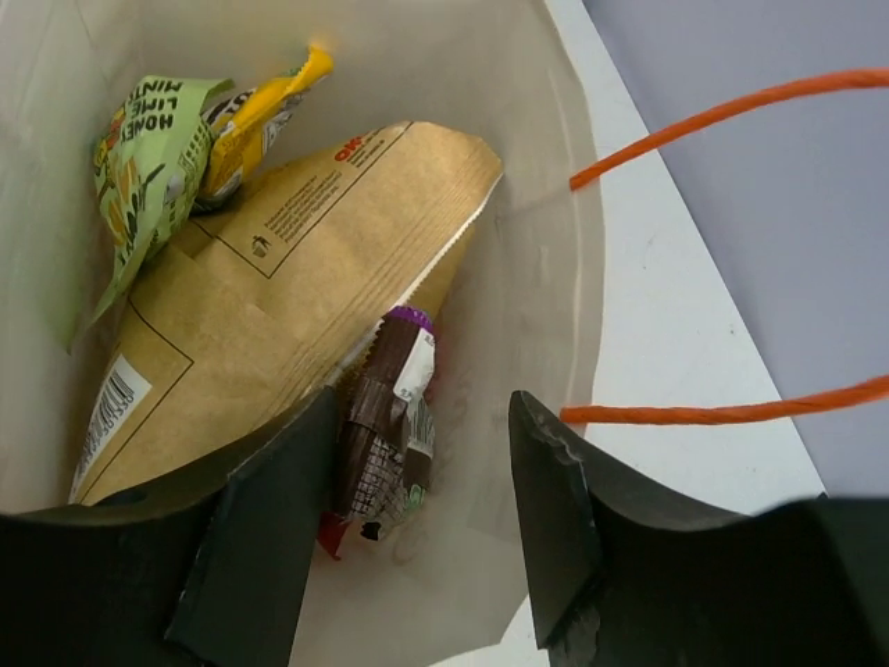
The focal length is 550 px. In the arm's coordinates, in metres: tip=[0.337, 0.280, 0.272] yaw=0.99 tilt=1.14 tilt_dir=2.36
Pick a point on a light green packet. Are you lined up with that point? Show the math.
Light green packet: pixel (145, 168)
Spot straight below the gripper: (415, 403)
Error right in the picture ≈ -0.077 m
Error up in the picture ≈ 0.066 m
Picture right, in the arm's axes = (cos(yaw), sin(yaw)) = (cos(0.99), sin(0.99)) = (0.549, 0.836)
Picture up, in the arm's axes = (-sin(yaw), cos(yaw)) = (-0.836, 0.549)
Move = error right * picture right + error up * picture up = -0.077 * (0.549, 0.836) + 0.066 * (-0.836, 0.549) = (-0.097, -0.028) m
Goal = tip + move = (0.337, 0.280) + (-0.097, -0.028) = (0.240, 0.252) m
Length of the move = sqrt((-0.097)^2 + (-0.028)^2) = 0.101 m
Lined up (within 0.02 m)? 0.101 >= 0.02, so no
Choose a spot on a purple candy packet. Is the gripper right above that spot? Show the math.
Purple candy packet: pixel (389, 418)
Spot straight below the gripper: (415, 403)
Error right in the picture ≈ -0.008 m
Error up in the picture ≈ -0.005 m
Picture right, in the arm's axes = (cos(yaw), sin(yaw)) = (cos(0.99), sin(0.99)) = (0.549, 0.836)
Picture up, in the arm's axes = (-sin(yaw), cos(yaw)) = (-0.836, 0.549)
Move = error right * picture right + error up * picture up = -0.008 * (0.549, 0.836) + (-0.005) * (-0.836, 0.549) = (0.000, -0.009) m
Goal = tip + move = (0.337, 0.280) + (0.000, -0.009) = (0.337, 0.271) m
Length of the move = sqrt(0.000^2 + (-0.009)^2) = 0.009 m
Lined up (within 0.02 m)? 0.009 < 0.02, so yes
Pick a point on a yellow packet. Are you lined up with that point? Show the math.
Yellow packet: pixel (270, 99)
Spot straight below the gripper: (415, 403)
Error right in the picture ≈ -0.044 m
Error up in the picture ≈ 0.107 m
Picture right, in the arm's axes = (cos(yaw), sin(yaw)) = (cos(0.99), sin(0.99)) = (0.549, 0.836)
Picture up, in the arm's axes = (-sin(yaw), cos(yaw)) = (-0.836, 0.549)
Move = error right * picture right + error up * picture up = -0.044 * (0.549, 0.836) + 0.107 * (-0.836, 0.549) = (-0.114, 0.022) m
Goal = tip + move = (0.337, 0.280) + (-0.114, 0.022) = (0.223, 0.302) m
Length of the move = sqrt((-0.114)^2 + 0.022^2) = 0.116 m
Lined up (within 0.02 m)? 0.116 >= 0.02, so no
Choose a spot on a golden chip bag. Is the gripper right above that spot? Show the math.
Golden chip bag: pixel (249, 320)
Spot straight below the gripper: (415, 403)
Error right in the picture ≈ -0.044 m
Error up in the picture ≈ 0.026 m
Picture right, in the arm's axes = (cos(yaw), sin(yaw)) = (cos(0.99), sin(0.99)) = (0.549, 0.836)
Picture up, in the arm's axes = (-sin(yaw), cos(yaw)) = (-0.836, 0.549)
Move = error right * picture right + error up * picture up = -0.044 * (0.549, 0.836) + 0.026 * (-0.836, 0.549) = (-0.046, -0.023) m
Goal = tip + move = (0.337, 0.280) + (-0.046, -0.023) = (0.291, 0.257) m
Length of the move = sqrt((-0.046)^2 + (-0.023)^2) = 0.051 m
Lined up (within 0.02 m)? 0.051 >= 0.02, so no
